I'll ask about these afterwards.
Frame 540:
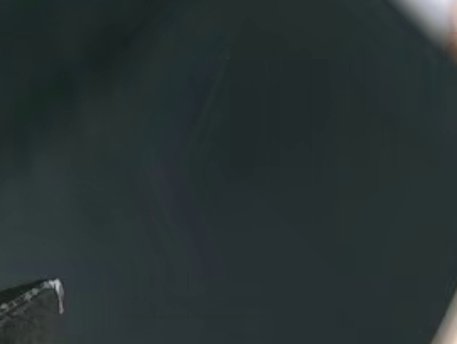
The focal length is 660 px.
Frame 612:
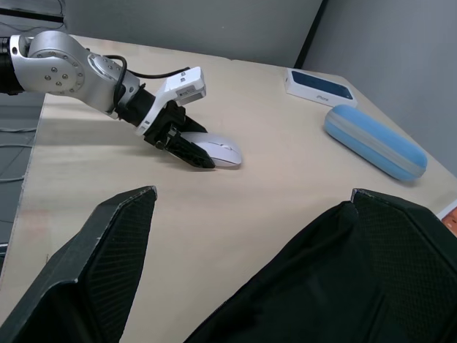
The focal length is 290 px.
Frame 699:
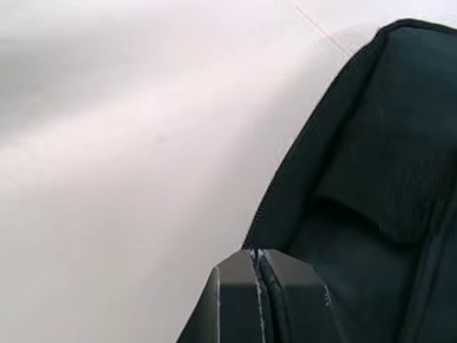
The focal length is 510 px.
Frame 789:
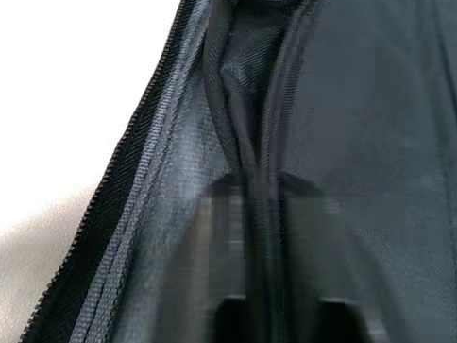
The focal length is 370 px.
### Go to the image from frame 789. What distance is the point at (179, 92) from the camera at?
Around 9.8 centimeters.

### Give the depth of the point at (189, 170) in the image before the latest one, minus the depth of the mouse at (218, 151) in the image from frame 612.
-21.0 centimeters.

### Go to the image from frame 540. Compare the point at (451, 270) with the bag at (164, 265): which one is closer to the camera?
The bag at (164, 265).

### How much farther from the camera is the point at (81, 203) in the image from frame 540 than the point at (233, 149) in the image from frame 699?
3.5 centimeters.

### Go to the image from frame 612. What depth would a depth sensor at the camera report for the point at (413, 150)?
Around 50.5 centimeters.

